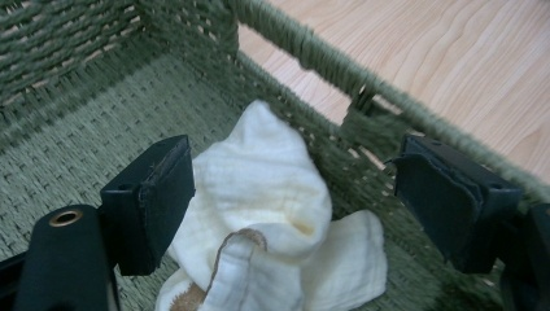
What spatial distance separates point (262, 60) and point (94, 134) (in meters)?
0.16

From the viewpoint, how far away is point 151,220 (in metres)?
0.07

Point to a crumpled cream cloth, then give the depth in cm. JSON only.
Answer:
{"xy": [271, 214], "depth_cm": 16.9}

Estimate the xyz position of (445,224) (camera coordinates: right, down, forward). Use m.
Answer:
(0.048, 0.019, 0.078)

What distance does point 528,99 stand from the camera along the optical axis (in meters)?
0.26

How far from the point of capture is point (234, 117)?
0.775ft

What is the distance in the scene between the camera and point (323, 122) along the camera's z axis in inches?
6.61

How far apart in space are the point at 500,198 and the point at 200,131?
0.20m

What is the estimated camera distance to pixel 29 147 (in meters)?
0.22

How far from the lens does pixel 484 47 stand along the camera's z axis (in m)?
0.29

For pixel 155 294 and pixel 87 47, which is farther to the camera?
pixel 87 47

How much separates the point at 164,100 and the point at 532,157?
314 mm

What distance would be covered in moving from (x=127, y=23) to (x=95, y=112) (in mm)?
92

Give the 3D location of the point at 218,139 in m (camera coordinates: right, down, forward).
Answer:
(-0.045, -0.013, 0.226)

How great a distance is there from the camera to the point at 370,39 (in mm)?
291

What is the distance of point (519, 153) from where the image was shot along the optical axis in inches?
9.20

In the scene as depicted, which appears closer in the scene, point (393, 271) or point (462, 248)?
point (462, 248)

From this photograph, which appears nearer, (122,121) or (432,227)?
(432,227)
